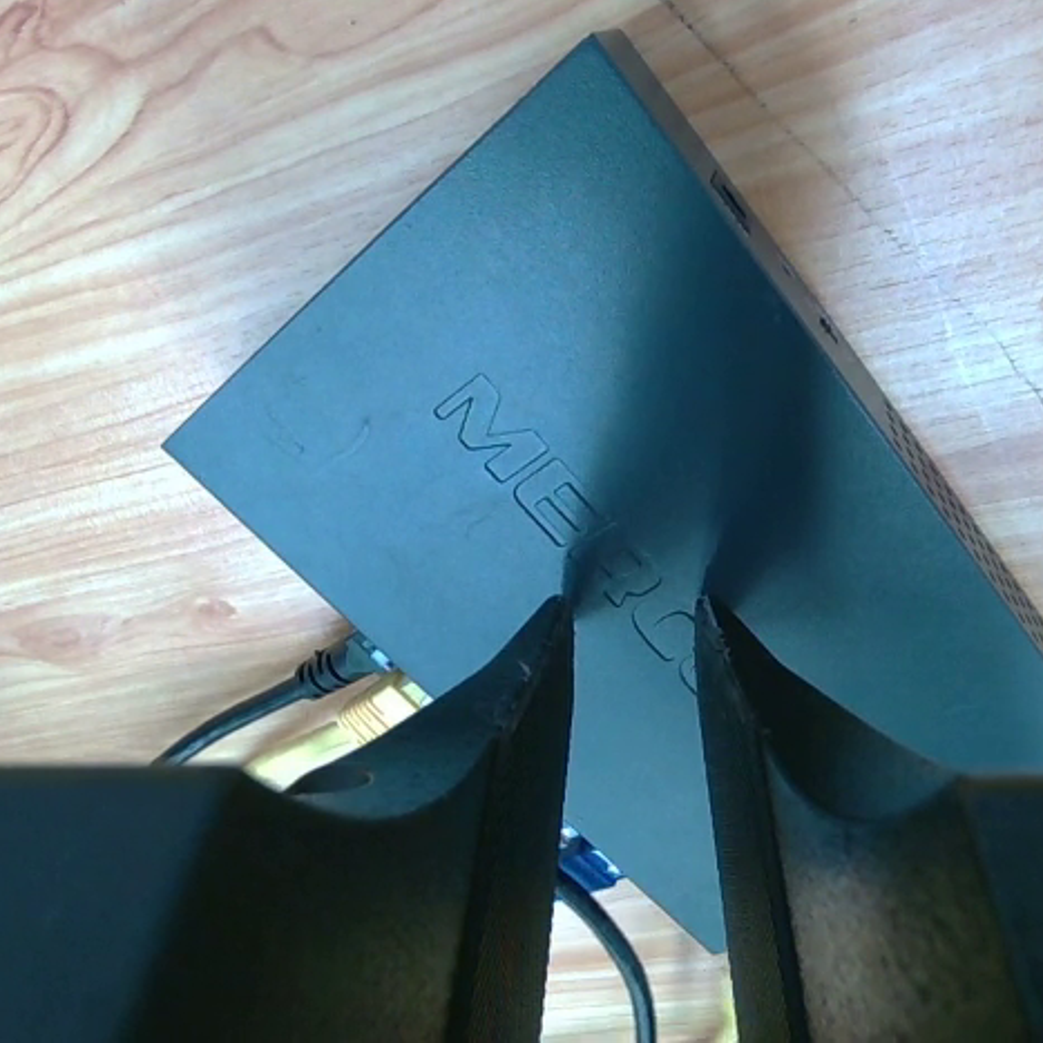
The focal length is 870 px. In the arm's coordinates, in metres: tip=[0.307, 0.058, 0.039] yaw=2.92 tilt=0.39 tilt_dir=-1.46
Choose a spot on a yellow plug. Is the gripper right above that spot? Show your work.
Yellow plug: pixel (391, 697)
Going straight down, the gripper lands at: (637, 616)
Error right in the picture ≈ -0.053 m
Error up in the picture ≈ -0.032 m
Picture right, in the arm's axes = (cos(yaw), sin(yaw)) = (cos(2.92), sin(2.92)) = (-0.976, 0.220)
Picture up, in the arm's axes = (-sin(yaw), cos(yaw)) = (-0.220, -0.976)
Move = error right × picture right + error up × picture up = -0.053 × (-0.976, 0.220) + (-0.032) × (-0.220, -0.976) = (0.059, 0.020) m
New position = tip + move = (0.307, 0.058) + (0.059, 0.020) = (0.366, 0.078) m
Distance to move = √(0.059² + 0.020²) = 0.062 m
Lined up (within 0.02 m)? 0.062 ≥ 0.02, so no
